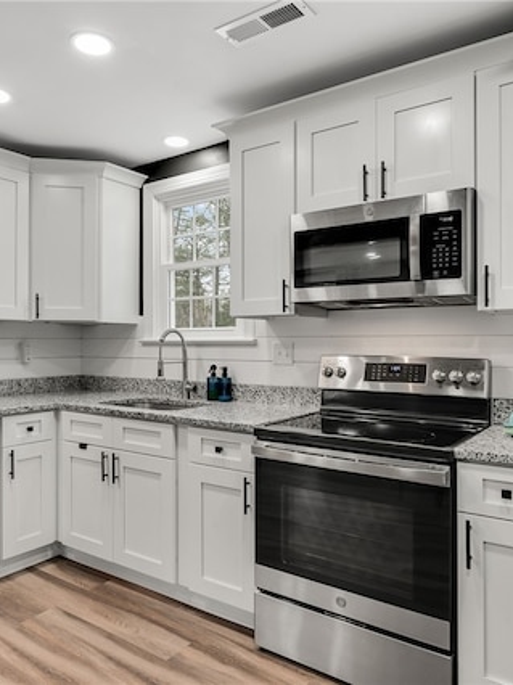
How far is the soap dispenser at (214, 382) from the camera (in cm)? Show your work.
Edge pixels: (214, 364), (214, 401)
Real span ≈ 21.3 cm
Apparent span = 401 − 364 = 37 px
Focal length ≈ 560 px
Distance from the camera = focal length × real span ÷ apparent span = 560 × 21.3 ÷ 37 = 322.4 cm
